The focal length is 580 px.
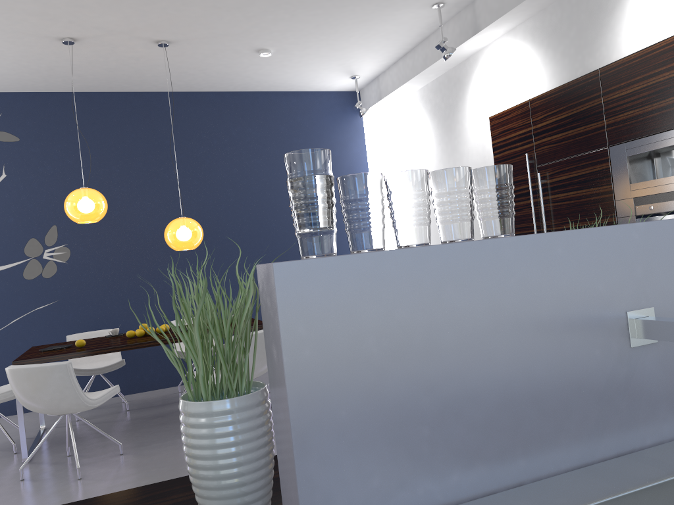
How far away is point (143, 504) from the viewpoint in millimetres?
1158

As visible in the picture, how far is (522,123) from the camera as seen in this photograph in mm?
5259

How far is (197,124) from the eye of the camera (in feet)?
23.3

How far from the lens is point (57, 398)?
3966 millimetres

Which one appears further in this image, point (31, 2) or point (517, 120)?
point (517, 120)

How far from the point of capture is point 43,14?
15.4 feet

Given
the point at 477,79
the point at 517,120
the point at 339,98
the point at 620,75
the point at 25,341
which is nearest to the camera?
the point at 620,75

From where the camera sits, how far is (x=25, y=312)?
250 inches

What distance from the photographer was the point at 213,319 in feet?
3.17

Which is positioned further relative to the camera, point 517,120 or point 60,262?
point 60,262

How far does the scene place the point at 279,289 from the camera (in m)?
0.80

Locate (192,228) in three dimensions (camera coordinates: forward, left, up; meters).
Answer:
(5.37, 1.33, 0.22)

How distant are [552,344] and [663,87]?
12.2 feet

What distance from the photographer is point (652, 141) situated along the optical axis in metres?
4.04

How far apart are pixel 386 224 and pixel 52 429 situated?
515cm

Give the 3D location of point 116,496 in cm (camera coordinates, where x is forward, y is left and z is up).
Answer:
(122, 46, -51)

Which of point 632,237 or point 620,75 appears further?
point 620,75

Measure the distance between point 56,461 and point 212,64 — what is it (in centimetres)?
411

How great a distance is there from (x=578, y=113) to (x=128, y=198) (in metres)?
4.86

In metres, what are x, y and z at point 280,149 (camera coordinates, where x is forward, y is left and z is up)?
(7.45, 0.72, 1.31)

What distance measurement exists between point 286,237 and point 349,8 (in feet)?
10.0

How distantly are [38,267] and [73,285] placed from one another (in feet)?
1.32

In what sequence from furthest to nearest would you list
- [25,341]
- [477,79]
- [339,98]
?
[339,98], [25,341], [477,79]
